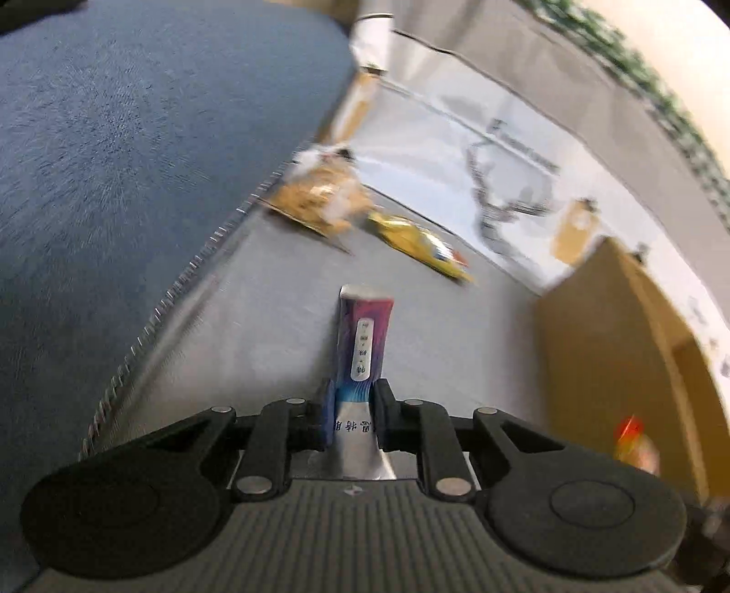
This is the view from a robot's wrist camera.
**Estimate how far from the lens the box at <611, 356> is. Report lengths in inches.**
8.9 inches

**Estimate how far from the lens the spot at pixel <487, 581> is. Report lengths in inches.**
1.4 inches

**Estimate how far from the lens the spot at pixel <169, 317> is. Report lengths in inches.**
6.3 inches

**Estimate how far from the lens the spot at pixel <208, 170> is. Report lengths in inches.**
5.2 inches

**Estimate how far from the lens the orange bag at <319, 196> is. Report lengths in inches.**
10.3 inches

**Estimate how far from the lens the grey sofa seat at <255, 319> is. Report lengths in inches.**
8.2 inches

